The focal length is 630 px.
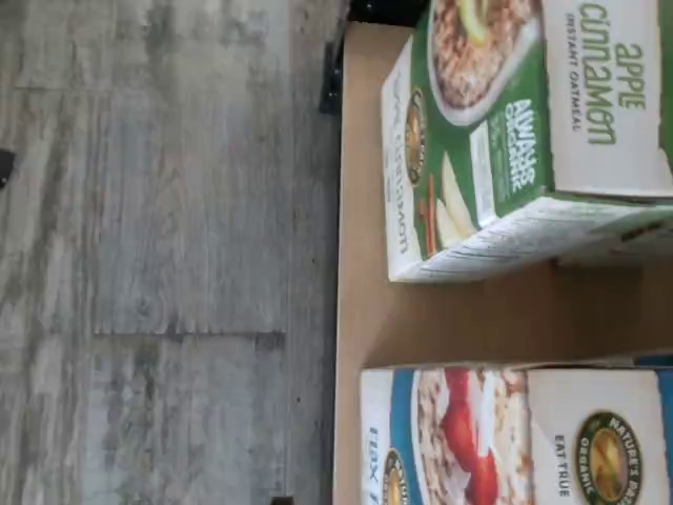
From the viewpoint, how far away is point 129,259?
0.45 m

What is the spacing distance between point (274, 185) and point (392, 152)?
135mm

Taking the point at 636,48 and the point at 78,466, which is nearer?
the point at 636,48

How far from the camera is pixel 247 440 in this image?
1.445 ft

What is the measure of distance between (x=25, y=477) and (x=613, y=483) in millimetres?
378

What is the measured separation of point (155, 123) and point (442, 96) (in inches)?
10.54

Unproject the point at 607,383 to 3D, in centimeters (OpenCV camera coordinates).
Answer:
(7.7, 3.5, 18.7)

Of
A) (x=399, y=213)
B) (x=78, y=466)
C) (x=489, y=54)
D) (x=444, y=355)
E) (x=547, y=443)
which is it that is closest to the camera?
(x=547, y=443)

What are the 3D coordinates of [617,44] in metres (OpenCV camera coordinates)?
(0.089, -0.072, 0.209)

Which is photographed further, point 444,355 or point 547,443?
point 444,355

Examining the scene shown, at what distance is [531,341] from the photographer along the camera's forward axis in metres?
0.40

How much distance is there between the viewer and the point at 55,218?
17.74 inches

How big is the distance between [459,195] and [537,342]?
17.3cm

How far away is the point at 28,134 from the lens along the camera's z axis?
46.0 cm

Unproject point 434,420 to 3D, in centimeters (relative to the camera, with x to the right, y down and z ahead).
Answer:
(3.5, 6.1, 24.8)

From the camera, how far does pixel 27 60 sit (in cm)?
47.0

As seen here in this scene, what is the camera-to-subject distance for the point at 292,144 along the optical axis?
485mm

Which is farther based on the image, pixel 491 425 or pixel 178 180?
pixel 178 180

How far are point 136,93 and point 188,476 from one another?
27.8 cm

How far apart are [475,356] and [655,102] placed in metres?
0.21

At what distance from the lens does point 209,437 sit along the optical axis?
437mm

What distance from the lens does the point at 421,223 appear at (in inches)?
12.34

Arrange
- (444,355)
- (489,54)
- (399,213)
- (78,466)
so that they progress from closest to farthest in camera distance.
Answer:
(489,54), (399,213), (444,355), (78,466)
